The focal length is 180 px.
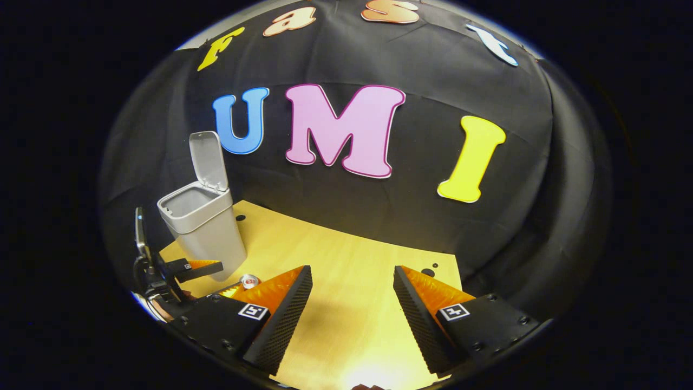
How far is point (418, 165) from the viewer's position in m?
0.448

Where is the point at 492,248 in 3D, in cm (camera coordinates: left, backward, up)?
(-60.1, -51.1, -23.1)

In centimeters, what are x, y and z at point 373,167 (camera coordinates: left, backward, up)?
(-7.2, -49.1, 10.7)

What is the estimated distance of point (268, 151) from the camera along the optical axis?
57.6 centimetres

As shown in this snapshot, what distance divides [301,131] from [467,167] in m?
0.510

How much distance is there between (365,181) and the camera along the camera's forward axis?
0.531 m

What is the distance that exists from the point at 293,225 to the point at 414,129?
623 mm

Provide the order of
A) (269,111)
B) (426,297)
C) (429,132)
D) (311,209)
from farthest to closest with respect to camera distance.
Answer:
(311,209) > (269,111) > (429,132) > (426,297)

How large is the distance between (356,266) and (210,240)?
466 millimetres

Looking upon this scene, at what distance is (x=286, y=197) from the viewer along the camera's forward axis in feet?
2.270

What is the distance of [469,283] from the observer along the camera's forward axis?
623mm

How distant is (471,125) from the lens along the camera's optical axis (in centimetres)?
33.4

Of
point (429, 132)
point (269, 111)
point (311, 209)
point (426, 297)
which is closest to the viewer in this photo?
point (426, 297)

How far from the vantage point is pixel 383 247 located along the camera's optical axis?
2.145 ft

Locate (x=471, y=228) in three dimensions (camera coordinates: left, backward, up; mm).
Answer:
(-442, -504, -119)

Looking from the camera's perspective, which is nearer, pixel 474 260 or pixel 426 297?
pixel 426 297

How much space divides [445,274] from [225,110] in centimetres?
114.4

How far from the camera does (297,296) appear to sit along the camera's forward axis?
9.9cm

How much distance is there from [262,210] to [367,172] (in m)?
0.587

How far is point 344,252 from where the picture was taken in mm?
611

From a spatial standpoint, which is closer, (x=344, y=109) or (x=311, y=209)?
(x=344, y=109)

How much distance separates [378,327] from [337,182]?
515mm

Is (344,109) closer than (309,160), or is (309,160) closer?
(344,109)
